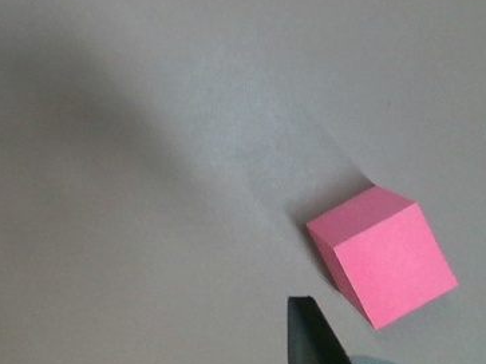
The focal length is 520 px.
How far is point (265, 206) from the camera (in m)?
0.371
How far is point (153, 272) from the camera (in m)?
0.372
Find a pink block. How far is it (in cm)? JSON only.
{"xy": [376, 244], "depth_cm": 31.0}
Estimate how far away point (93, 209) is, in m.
0.369
